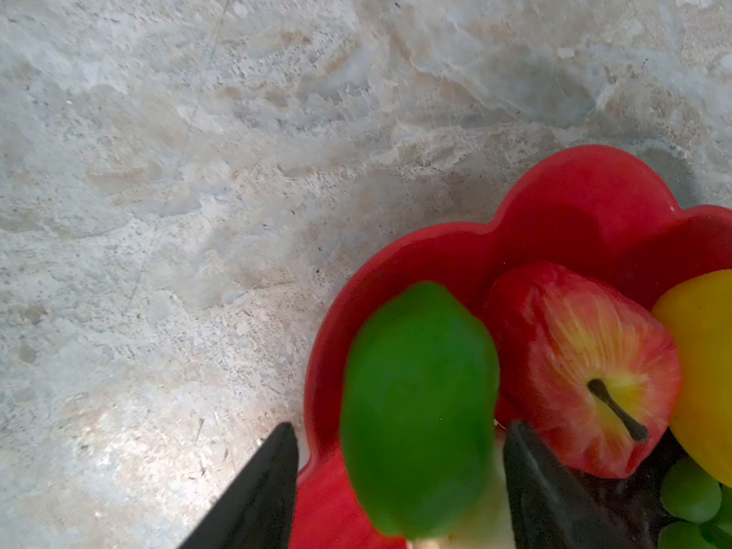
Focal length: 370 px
[request] Assuming the gripper stays put, which way should the apple be moved to align with it? Answer left or right.
[reply] left
[request] For a robot that picked up the blurred lime, which way would it carry it to reach the apple, left or right in the frame?
[reply] right
